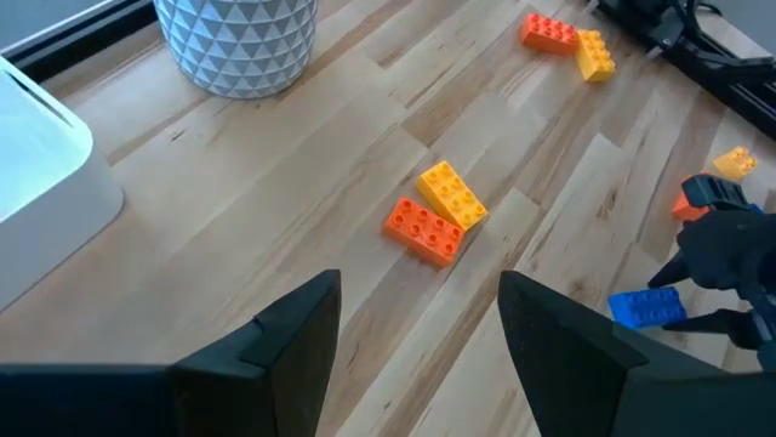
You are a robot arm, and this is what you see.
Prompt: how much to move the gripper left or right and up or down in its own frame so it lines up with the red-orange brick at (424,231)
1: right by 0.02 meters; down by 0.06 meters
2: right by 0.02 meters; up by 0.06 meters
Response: 1

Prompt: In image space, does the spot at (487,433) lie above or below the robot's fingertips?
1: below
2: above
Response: 1

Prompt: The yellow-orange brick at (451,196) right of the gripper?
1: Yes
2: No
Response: 1

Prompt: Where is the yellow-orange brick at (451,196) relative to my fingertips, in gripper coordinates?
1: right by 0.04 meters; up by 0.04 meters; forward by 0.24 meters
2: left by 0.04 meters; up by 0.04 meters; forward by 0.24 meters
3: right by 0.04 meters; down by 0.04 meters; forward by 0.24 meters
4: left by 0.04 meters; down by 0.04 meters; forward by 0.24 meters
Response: 3

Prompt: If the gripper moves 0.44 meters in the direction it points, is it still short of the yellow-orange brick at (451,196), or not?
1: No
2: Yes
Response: 1

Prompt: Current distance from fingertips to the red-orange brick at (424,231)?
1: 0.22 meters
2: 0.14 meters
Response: 1

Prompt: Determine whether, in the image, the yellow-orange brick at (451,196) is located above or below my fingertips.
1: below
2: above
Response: 2

